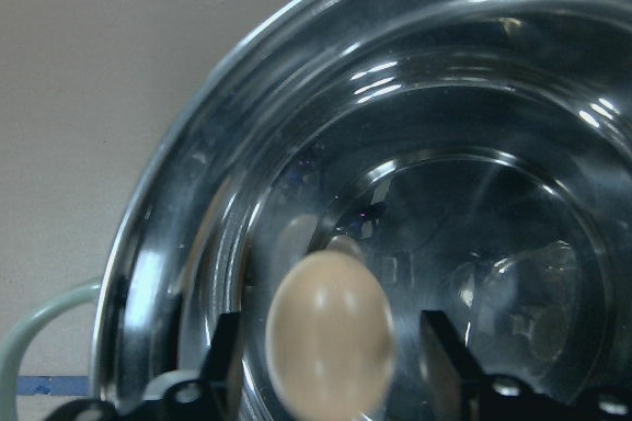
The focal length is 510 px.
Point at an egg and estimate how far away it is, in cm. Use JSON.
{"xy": [330, 339], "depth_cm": 15.2}
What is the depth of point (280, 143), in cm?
17.4
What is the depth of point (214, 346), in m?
0.129
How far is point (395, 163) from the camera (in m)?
0.220
